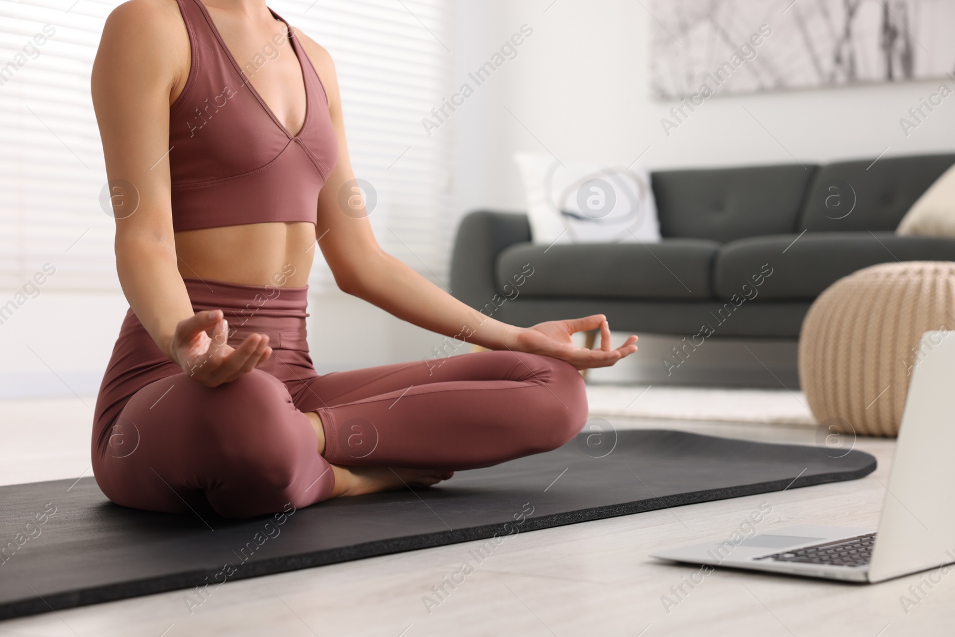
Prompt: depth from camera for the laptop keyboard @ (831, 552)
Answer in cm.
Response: Roughly 192.4 centimeters.

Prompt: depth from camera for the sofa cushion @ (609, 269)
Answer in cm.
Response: Roughly 476.7 centimeters.

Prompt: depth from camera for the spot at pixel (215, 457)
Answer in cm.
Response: Roughly 203.1 centimeters.

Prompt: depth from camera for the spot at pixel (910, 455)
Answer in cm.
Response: Roughly 177.3 centimeters.

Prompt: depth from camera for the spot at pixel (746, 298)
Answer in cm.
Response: Roughly 458.8 centimeters.

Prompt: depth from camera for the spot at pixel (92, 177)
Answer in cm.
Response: Roughly 438.7 centimeters.

